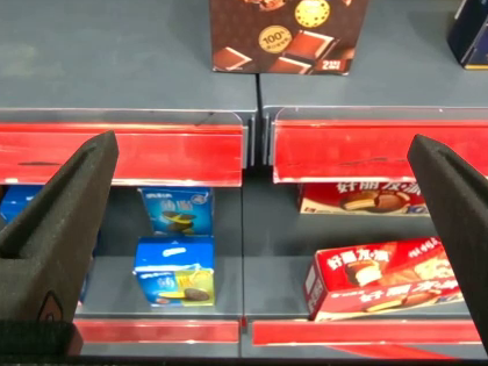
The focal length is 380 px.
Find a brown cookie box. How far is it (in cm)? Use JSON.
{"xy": [288, 6], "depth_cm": 20.3}
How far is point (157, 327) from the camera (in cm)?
52.8
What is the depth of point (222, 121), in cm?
21.9
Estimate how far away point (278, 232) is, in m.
0.586
